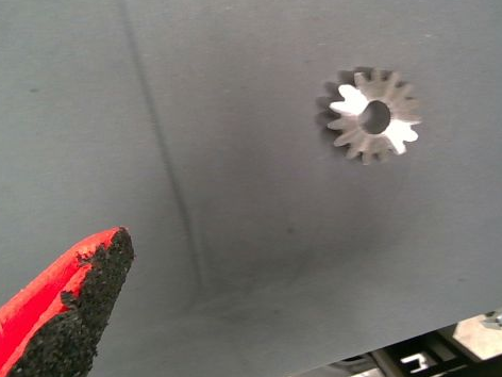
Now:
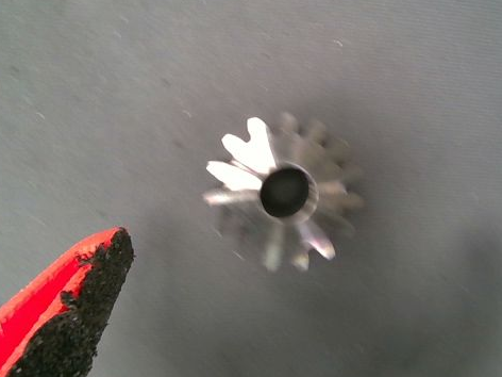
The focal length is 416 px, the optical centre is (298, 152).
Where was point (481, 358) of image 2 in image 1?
[429, 260]
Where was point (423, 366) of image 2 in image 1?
[395, 252]
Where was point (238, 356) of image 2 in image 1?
[292, 206]
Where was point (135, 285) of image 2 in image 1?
[248, 140]
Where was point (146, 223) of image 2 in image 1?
[269, 103]
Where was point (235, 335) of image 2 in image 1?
[295, 193]
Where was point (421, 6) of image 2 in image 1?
[485, 32]
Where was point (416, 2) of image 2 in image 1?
[483, 28]
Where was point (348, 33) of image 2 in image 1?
[435, 31]
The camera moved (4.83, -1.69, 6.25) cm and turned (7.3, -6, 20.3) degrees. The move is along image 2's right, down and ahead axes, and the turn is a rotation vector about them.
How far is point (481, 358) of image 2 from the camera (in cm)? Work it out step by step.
In image 1: (429, 260)
Lens distortion: small
Without the rotation = (429, 260) rotated by (-7.3, 6, -20.3) degrees = (526, 258)
Shift in y = 258 − 358 = -100 px
Pixels from centre = 258 − 152 = 106 px
Depth = (focal length × move down − pixels from centre × move ahead) / shift = (416 × (-1.69) − 106 × 6.25) / (-100) = (-703.04 − 662.5) / (-100) = -1365.54 / (-100) = 13.7 cm
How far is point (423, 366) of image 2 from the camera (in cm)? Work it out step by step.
In image 1: (395, 252)
Lens distortion: small
Without the rotation = (395, 252) rotated by (-7.3, 6, -20.3) degrees = (487, 262)
Shift in y = 262 − 366 = -104 px
Pixels from centre = 262 − 152 = 110 px
Depth = (focal length × move down − pixels from centre × move ahead) / shift = (416 × (-1.69) − 110 × 6.25) / (-104) = (-703.04 − 687.5) / (-104) = -1390.54 / (-104) = 13.4 cm
